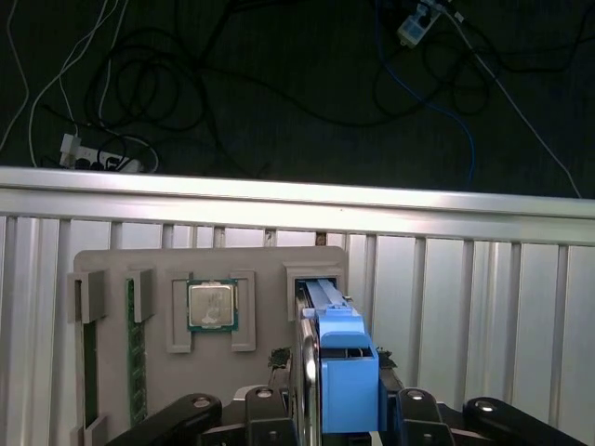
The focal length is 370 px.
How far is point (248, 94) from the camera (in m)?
1.093
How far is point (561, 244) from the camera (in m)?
0.299
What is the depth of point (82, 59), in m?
1.089
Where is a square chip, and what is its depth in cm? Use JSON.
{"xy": [211, 297], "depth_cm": 26.6}
